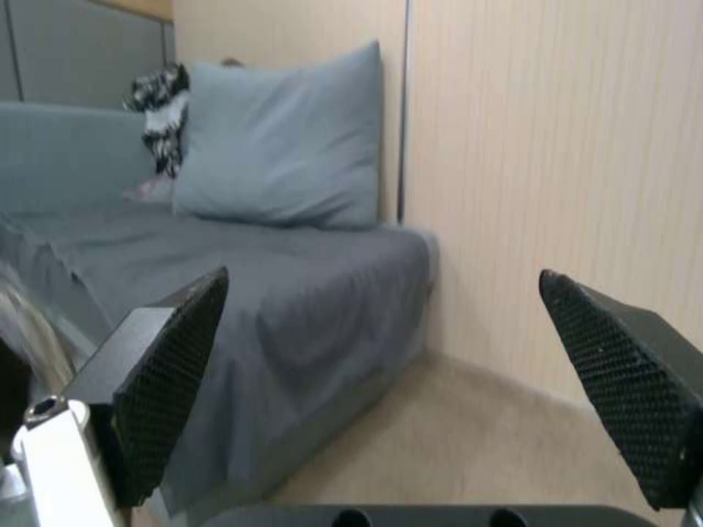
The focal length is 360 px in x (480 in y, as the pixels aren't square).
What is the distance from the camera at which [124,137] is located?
1.466 m

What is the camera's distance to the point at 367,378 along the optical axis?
2.639ft

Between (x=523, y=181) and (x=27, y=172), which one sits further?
(x=27, y=172)

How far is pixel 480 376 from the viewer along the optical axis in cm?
101.9

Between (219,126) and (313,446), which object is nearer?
(313,446)

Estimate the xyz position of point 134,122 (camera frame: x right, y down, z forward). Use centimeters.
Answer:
(-92.0, -44.5, 149.1)

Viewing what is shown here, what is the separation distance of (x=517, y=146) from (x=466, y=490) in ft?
2.021

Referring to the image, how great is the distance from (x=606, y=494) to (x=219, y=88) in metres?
1.268

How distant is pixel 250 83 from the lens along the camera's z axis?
113.1cm

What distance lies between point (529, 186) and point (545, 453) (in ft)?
1.528

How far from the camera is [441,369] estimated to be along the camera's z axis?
3.470 feet

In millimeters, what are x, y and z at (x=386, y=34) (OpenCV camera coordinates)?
(96, -513, 1062)

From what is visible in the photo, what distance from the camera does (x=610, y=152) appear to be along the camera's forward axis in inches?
30.59

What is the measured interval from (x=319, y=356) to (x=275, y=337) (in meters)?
0.116

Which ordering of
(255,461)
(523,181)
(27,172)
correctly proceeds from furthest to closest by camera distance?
(27,172) → (523,181) → (255,461)

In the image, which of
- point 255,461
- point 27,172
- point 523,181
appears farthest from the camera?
point 27,172

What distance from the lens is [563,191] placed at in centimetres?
84.3

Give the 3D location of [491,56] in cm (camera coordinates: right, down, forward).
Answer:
(34.6, -39.3, 90.1)

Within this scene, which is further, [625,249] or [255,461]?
[625,249]

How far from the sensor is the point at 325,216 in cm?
101.1

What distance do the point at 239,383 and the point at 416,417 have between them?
0.506 m

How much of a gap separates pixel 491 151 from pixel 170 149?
127.8 centimetres

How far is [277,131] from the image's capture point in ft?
3.532
